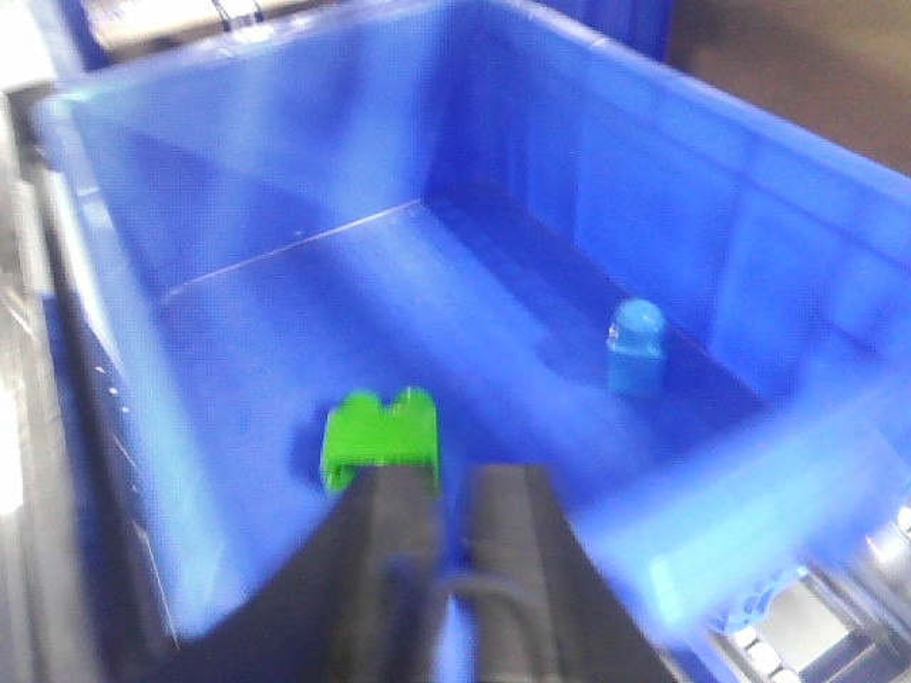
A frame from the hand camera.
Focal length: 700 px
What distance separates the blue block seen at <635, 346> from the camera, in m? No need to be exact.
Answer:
about 0.41 m
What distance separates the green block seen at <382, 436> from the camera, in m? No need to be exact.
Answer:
about 0.40 m
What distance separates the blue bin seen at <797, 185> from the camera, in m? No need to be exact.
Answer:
about 0.35 m
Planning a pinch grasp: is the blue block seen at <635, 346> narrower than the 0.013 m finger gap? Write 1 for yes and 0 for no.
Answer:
0
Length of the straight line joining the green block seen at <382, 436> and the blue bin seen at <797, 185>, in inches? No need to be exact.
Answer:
about 10 in
